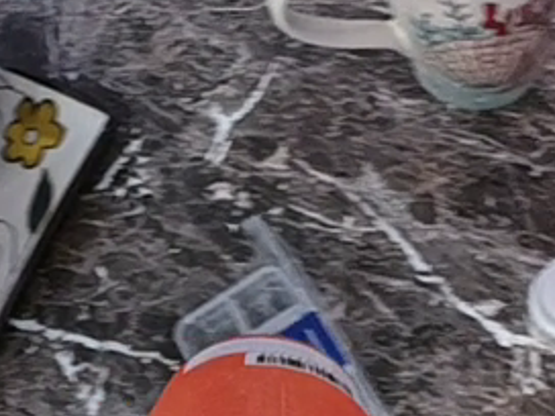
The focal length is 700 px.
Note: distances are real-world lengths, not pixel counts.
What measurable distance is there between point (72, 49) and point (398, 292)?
27.2 cm

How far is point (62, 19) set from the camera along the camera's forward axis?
46.5 cm

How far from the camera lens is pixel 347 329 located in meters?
0.340

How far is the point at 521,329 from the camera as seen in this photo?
31.5 centimetres

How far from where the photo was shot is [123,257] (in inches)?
15.28

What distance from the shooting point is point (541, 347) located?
0.310m

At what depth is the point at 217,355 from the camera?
0.153 metres

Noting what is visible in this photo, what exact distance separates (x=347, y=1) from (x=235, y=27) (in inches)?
2.76

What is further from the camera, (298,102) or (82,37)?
(82,37)

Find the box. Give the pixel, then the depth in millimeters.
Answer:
(258, 310), 351 millimeters

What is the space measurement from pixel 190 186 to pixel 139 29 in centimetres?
12.2

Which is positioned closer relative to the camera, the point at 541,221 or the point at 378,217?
the point at 541,221

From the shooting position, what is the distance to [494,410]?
1.006 ft

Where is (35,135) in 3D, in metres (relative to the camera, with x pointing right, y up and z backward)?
(-0.152, 0.047, -0.422)

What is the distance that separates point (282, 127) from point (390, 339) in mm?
131

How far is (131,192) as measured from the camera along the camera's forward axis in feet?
1.314

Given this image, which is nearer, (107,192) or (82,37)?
(107,192)

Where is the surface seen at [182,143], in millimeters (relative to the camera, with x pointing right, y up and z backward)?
(-55, 37, -402)
